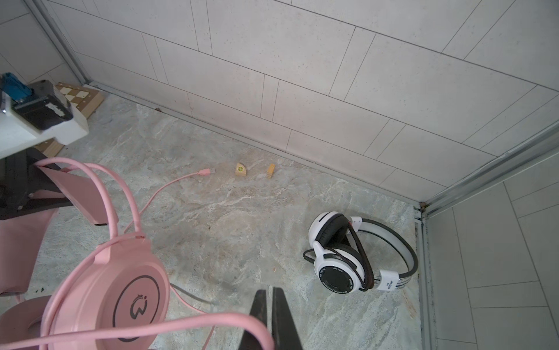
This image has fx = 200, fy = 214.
the spot at pixel [432, 209] distance from viewpoint	22.6 inches.
far object the spot at pixel [385, 142] vs the white headphones located at [335, 267]	The spot at pixel [385, 142].
greater camera distance (the spot at pixel [488, 247], the spot at pixel [141, 107])	The spot at pixel [141, 107].
estimated depth of the spot at pixel [443, 243]	20.6 inches.
depth of the spot at pixel [426, 239]	21.9 inches.
the white headphones located at [335, 267] → the spot at pixel [488, 247] length	13.6 inches.
the spot at pixel [440, 94] depth value	15.0 inches.
